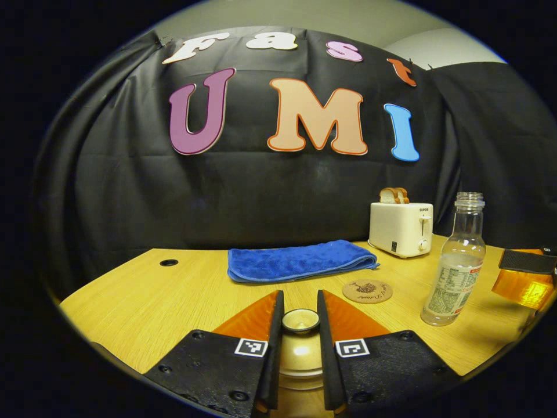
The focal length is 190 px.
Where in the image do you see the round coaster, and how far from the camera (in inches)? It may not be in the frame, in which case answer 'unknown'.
(x=367, y=291), 10.4 inches

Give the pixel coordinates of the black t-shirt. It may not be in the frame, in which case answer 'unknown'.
unknown

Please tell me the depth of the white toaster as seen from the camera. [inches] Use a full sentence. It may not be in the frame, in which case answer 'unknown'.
The camera is separated from the white toaster by 15.2 inches.

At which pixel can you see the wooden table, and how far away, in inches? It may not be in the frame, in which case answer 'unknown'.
(x=163, y=302), 9.3 inches

